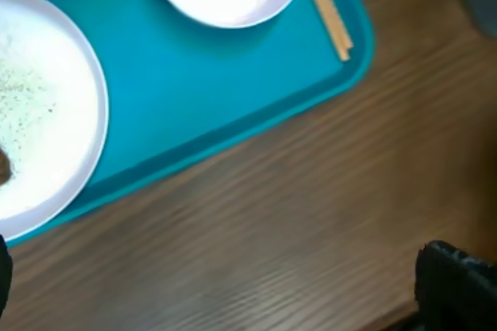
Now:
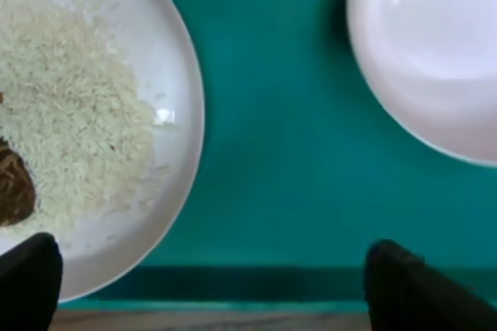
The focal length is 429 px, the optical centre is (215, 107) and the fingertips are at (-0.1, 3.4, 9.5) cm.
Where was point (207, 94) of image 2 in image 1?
[98, 59]
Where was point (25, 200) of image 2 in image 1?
[4, 163]
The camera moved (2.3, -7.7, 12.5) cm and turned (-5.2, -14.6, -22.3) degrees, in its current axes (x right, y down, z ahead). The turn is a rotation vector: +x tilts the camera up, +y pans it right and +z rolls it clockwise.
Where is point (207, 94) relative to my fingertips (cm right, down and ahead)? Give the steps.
Match in image 1: (98, 59)
Lens distortion: small
With the camera's turn undone = (98, 59) rotated by (5.2, 14.6, 22.3) degrees = (240, 2)
Shift in y = 2 - 94 = -92 px
Pixels from centre = 2 - 107 = -105 px
Depth = (focal length * move down - pixels from centre * move ahead) / shift = (429 * (-7.7) - (-105) * 12.5) / (-92) = (-3303.3 - (-1312.5)) / (-92) = -1990.8 / (-92) = 21.6 cm
Right of the camera = (x - centre x) * depth / focal length = (207 - 215) * 21.6 / 429 = -0.4 cm
Down from the camera = (y - centre y) * depth / focal length = (94 - 107) * 21.6 / 429 = -0.7 cm
From the fingertips = (right, down, depth) - fingertips = (-0.4, -0.7, 21.6) - (-0.1, 3.4, 9.5) = (-0.3, -4.1, 12.1) cm
Between the fingers? no
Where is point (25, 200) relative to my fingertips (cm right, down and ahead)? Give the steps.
Match in image 1: (4, 163)
Lens distortion: small
With the camera's turn undone = (4, 163) rotated by (5.2, 14.6, 22.3) degrees = (127, 65)
Shift in y = 65 - 200 = -135 px
Pixels from centre = 65 - 107 = -42 px
Depth = (focal length * move down - pixels from centre * move ahead) / shift = (429 * (-7.7) - (-42) * 12.5) / (-135) = (-3303.3 - (-525)) / (-135) = -2778.3 / (-135) = 20.6 cm
Right of the camera = (x - centre x) * depth / focal length = (25 - 215) * 20.6 / 429 = -9.1 cm
Down from the camera = (y - centre y) * depth / focal length = (200 - 107) * 20.6 / 429 = 4.5 cm
From the fingertips = (right, down, depth) - fingertips = (-9.1, 4.5, 20.6) - (-0.1, 3.4, 9.5) = (-9.0, 1.1, 11.1) cm
Between the fingers? no
